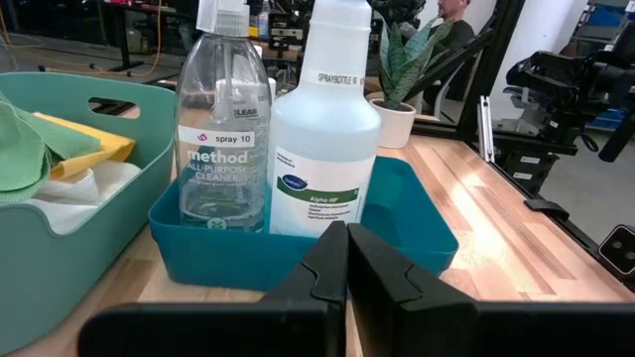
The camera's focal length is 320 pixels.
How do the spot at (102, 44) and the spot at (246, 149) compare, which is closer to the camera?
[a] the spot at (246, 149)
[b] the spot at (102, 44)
a
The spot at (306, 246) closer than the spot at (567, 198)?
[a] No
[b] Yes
b
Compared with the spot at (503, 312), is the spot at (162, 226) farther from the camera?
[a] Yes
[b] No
a
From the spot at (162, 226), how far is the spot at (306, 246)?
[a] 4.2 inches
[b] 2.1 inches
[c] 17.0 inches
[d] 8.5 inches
a
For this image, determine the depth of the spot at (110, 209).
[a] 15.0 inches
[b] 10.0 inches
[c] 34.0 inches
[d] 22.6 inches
b
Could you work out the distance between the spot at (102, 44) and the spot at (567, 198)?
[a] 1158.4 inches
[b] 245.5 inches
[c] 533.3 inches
b
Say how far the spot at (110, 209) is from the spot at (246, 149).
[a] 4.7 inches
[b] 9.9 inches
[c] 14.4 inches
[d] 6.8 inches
a
